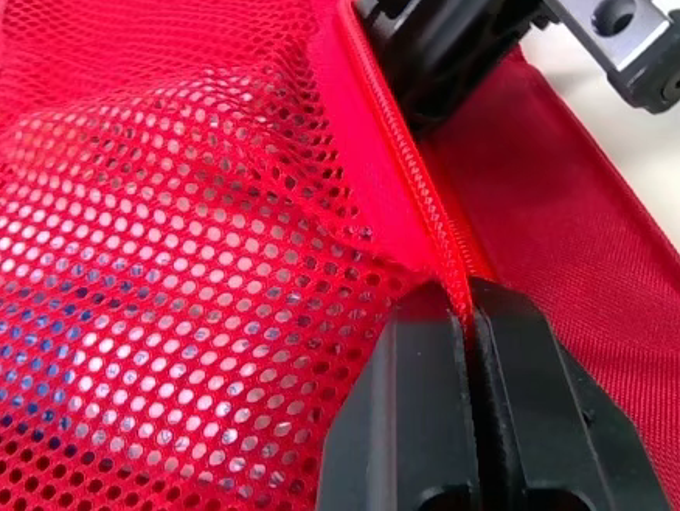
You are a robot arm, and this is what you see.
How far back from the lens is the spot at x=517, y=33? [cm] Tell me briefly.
The camera is 13.0 centimetres from the spot at x=517, y=33.
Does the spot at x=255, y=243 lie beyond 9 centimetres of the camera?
yes
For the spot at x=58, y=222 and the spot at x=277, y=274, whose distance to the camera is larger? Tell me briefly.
That would be the spot at x=58, y=222.
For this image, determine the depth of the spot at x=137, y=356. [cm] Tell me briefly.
Roughly 12.5 centimetres from the viewpoint.
